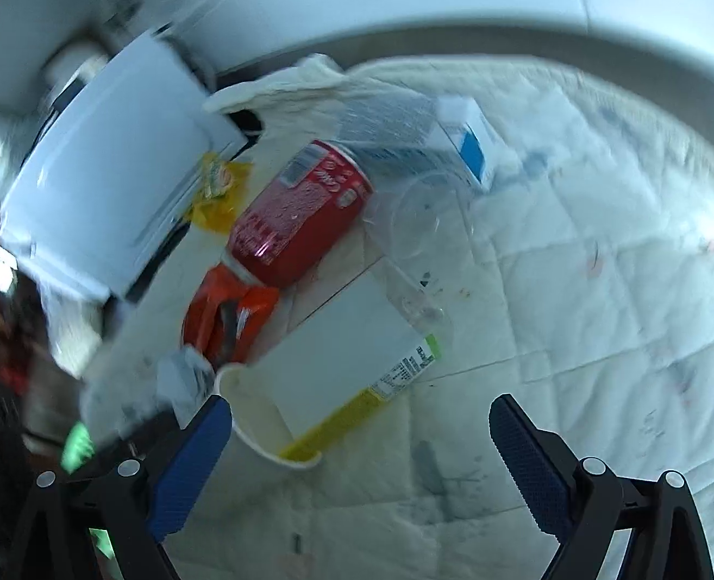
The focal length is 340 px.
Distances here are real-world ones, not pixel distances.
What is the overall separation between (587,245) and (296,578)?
0.283 metres

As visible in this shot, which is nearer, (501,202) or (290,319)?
(501,202)

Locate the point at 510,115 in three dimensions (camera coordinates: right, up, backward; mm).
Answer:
(101, 117, -183)

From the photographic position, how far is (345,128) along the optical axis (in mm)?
227

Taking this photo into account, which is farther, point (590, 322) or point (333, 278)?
point (333, 278)

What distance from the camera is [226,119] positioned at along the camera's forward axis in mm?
401

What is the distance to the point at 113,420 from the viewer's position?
299 millimetres

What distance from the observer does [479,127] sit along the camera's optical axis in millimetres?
184

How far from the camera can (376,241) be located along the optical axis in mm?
251

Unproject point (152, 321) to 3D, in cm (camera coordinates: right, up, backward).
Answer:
(-24.4, -3.5, -34.5)

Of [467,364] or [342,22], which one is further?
[342,22]

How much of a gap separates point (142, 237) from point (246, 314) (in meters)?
0.285

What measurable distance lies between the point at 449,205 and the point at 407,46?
13.0 cm

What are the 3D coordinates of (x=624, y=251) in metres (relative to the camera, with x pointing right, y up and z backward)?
(0.169, 0.027, -0.161)

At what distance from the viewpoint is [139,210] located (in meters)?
0.366

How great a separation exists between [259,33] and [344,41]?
0.150m

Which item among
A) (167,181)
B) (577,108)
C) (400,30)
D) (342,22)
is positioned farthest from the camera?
(167,181)

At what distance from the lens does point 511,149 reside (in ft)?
0.681

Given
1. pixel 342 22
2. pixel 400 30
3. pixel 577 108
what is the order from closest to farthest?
1. pixel 577 108
2. pixel 400 30
3. pixel 342 22

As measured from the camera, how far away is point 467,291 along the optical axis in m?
0.200

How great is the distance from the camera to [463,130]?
0.174 m

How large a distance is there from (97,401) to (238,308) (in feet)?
1.057

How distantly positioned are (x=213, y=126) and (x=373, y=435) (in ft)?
1.416
